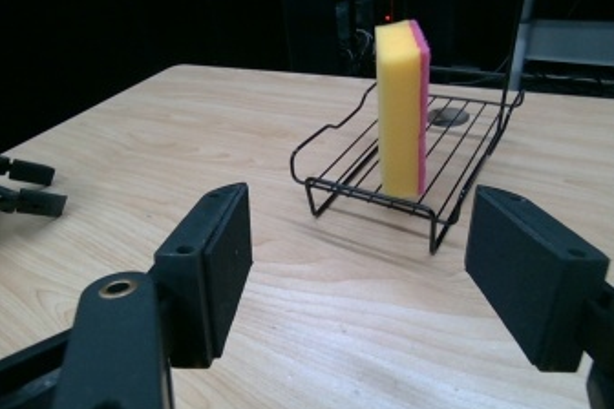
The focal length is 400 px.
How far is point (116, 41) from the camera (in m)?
1.179
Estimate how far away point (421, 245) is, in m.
0.306
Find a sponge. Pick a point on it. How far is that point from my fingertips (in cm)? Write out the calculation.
Where the fingertips would meet: at (357, 229), depth ≈ 11.2 cm
Sponge: at (402, 55), depth ≈ 23.6 cm
Forward = object depth − fingertip depth = 23.6 − 11.2 = 12.4 cm
Right of the fingertips ≈ 3.7 cm
Down from the fingertips ≈ -9.5 cm
Straight-line distance = √(forward² + right² + down²) = √(12.4² + 3.7² + (-9.5)²) = 16.1 cm
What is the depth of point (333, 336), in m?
0.255
